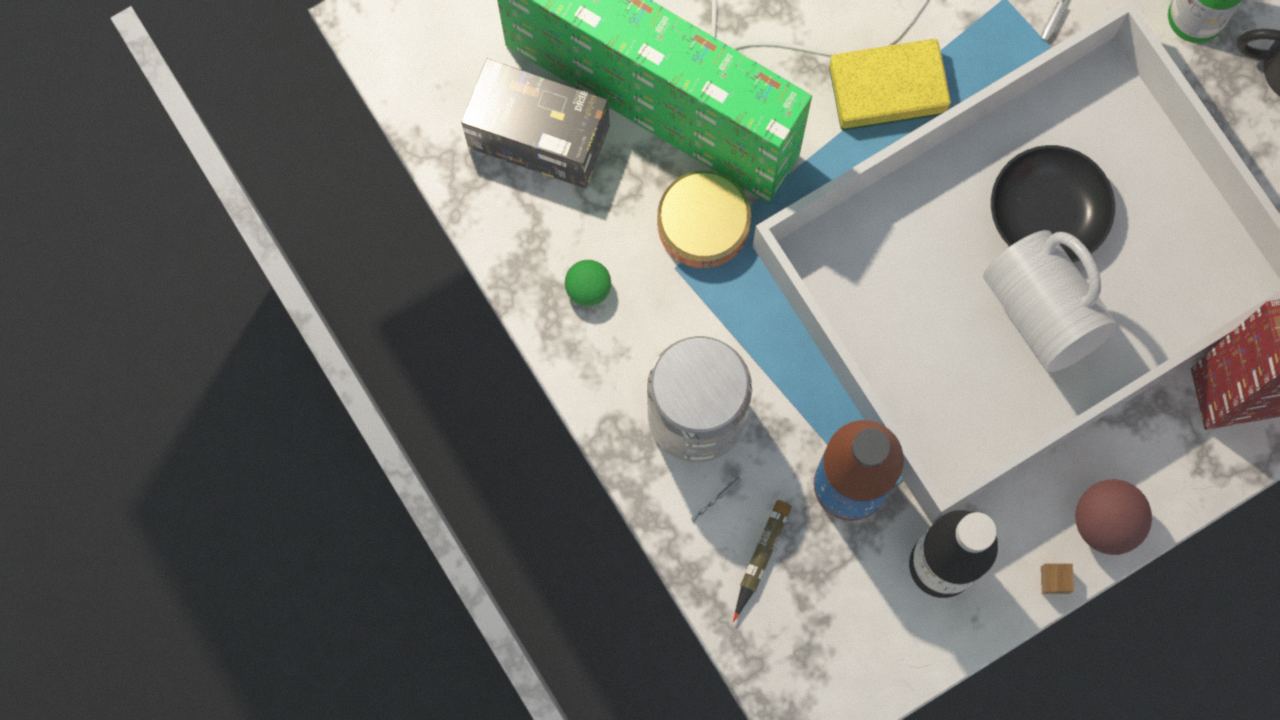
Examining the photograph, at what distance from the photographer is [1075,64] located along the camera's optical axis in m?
2.194

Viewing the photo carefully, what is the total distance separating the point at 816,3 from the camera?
2.212 meters

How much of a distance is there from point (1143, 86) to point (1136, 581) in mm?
851

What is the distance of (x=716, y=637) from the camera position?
209.4cm

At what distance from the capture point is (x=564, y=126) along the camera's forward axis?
2106 millimetres

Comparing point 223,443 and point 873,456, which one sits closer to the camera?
point 873,456

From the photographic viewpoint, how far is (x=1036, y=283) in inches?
80.95

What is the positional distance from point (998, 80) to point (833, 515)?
41.7 centimetres

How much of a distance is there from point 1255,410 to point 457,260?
3.849ft

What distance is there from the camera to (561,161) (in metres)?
2.114

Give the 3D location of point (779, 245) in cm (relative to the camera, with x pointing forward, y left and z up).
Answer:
(216.0, -12.8, 10.5)

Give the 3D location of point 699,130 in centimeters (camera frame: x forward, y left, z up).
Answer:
(208.7, -5.3, 20.3)

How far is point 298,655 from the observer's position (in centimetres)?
283.6

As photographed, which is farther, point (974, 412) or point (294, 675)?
point (294, 675)

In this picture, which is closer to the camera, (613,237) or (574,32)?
(574,32)

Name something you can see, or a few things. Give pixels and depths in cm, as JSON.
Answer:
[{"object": "mug", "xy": [1051, 297], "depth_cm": 205.0}, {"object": "block", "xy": [1057, 578], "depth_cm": 207.8}]

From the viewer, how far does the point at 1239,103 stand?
2190 millimetres

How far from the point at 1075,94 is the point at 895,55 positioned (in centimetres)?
17.4
